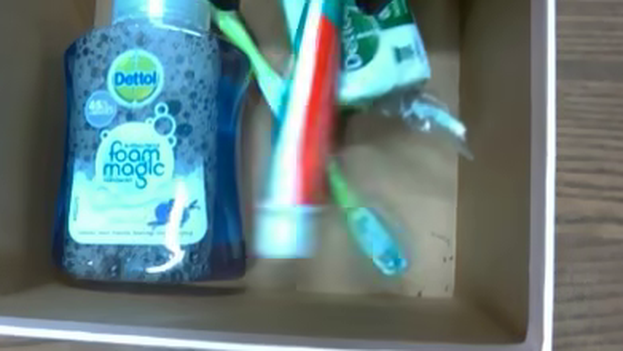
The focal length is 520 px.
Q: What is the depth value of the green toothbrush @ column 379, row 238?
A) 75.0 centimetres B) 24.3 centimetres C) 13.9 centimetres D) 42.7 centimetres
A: B)
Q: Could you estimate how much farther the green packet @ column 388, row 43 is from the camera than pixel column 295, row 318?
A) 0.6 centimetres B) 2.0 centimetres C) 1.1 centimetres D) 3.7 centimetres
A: D)
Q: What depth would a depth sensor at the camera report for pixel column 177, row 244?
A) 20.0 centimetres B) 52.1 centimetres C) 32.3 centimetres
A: A)
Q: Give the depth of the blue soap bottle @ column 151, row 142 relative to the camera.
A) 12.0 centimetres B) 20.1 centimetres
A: B)
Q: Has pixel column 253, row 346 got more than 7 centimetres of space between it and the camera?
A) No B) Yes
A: B)
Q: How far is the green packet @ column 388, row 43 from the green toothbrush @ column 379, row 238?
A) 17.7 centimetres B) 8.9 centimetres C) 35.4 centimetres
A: B)
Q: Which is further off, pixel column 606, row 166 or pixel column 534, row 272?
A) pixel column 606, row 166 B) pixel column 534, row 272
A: A)
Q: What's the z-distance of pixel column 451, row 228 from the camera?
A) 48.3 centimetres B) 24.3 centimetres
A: B)
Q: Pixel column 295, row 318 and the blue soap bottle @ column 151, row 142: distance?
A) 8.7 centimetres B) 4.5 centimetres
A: A)
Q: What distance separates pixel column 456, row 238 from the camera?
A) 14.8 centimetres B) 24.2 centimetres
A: B)
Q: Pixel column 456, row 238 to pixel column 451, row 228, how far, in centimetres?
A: 0.5 centimetres
